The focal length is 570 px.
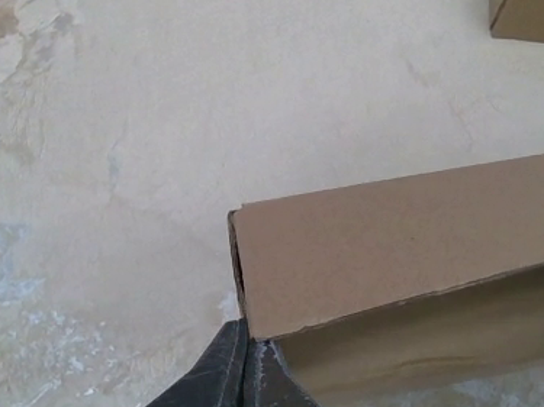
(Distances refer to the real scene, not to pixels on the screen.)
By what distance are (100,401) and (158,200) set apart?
0.430ft

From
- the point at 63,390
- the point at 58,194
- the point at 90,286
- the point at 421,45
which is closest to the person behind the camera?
the point at 63,390

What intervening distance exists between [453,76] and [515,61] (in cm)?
4.9

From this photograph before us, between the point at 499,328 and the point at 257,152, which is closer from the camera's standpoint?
the point at 499,328

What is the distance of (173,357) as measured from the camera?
1.104 feet

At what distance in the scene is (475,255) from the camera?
0.150 meters

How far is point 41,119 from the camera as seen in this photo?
398 mm

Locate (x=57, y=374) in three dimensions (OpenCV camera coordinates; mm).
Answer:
(-129, 103, 333)

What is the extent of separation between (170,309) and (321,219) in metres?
0.206

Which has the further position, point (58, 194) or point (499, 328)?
point (58, 194)

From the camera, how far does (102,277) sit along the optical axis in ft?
1.167

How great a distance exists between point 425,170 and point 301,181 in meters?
0.085

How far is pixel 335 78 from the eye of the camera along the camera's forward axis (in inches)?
16.12

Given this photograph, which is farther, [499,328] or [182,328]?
[182,328]

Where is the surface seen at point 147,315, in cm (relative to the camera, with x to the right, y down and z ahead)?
(-7.7, 6.9, 34.6)

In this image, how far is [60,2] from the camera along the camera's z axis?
0.436 metres

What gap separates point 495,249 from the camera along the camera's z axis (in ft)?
0.499

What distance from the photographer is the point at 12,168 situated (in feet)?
1.260

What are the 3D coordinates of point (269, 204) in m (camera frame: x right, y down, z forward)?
(-0.001, 0.001, 0.176)

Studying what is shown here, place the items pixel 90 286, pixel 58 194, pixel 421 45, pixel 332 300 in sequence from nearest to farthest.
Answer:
pixel 332 300 → pixel 90 286 → pixel 58 194 → pixel 421 45

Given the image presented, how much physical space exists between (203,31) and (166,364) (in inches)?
9.49

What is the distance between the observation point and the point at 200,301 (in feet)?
1.146

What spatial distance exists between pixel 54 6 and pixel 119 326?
0.250 meters
